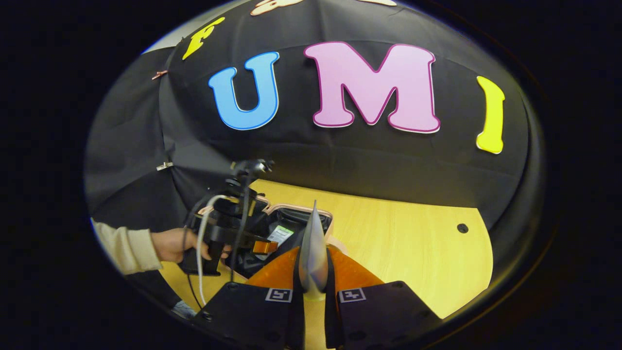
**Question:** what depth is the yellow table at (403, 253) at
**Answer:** 0.34 m

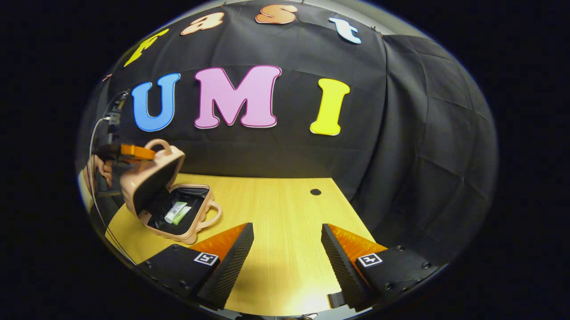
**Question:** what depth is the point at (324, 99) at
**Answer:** 0.56 m

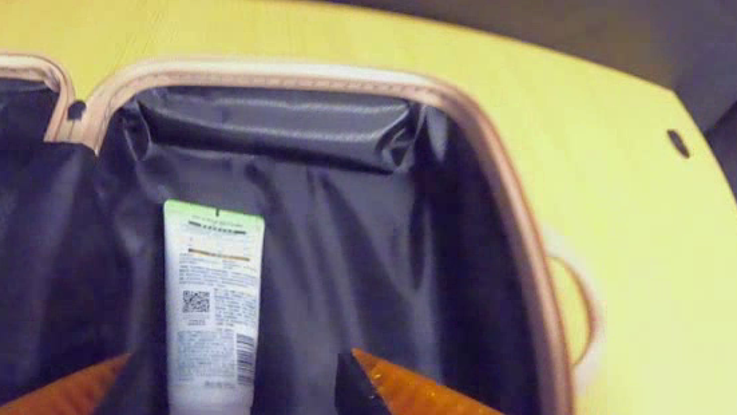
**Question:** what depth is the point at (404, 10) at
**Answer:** 0.39 m

